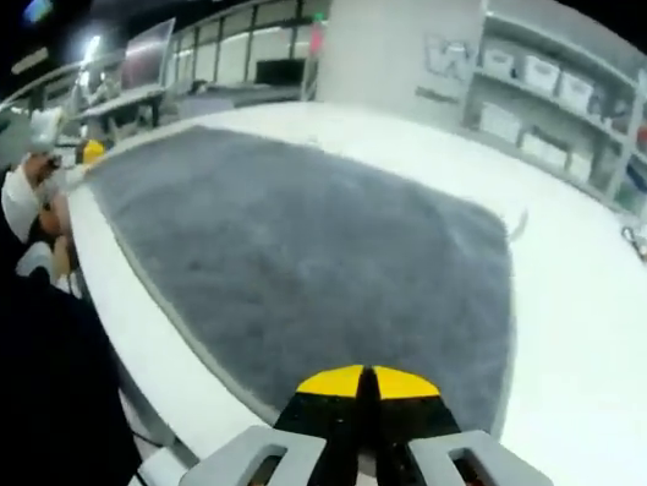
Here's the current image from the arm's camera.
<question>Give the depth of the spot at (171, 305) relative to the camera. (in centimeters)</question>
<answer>15.0 cm</answer>
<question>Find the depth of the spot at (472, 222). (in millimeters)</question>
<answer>267 mm</answer>
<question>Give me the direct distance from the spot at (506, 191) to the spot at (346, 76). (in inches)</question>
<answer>105.8 in</answer>
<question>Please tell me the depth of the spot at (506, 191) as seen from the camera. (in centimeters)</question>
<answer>41.4 cm</answer>
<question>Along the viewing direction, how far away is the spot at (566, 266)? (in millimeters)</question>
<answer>223 mm</answer>
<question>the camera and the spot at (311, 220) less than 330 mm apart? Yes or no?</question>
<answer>yes</answer>
